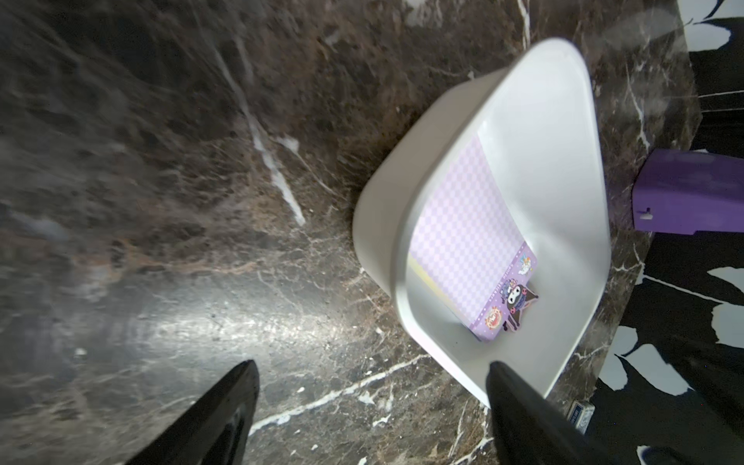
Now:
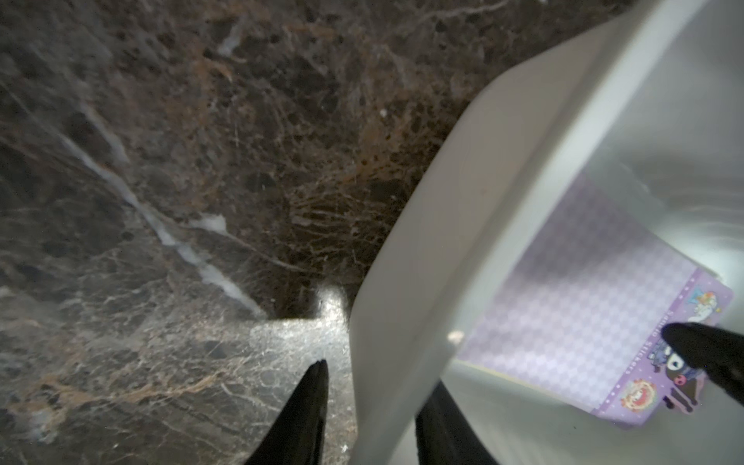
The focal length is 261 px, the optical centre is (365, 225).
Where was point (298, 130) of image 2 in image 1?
[354, 102]
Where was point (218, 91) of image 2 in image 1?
[318, 62]
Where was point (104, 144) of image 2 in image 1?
[240, 66]
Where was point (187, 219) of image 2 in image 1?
[275, 135]
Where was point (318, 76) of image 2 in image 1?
[371, 76]
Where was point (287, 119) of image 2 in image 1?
[350, 94]
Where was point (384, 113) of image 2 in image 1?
[398, 109]
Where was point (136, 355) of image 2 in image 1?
[203, 230]
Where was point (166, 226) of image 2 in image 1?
[260, 135]
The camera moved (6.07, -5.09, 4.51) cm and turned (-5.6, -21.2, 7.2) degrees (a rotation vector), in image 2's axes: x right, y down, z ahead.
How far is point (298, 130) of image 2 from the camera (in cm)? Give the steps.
In image 1: (354, 102)
Lens distortion: small, but non-square pixels can throw off triangulation
Depth by eye ≈ 9.0 cm
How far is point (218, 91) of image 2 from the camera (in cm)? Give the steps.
In image 1: (318, 62)
Lens distortion: small, but non-square pixels can throw off triangulation
Depth by eye ≈ 8.3 cm
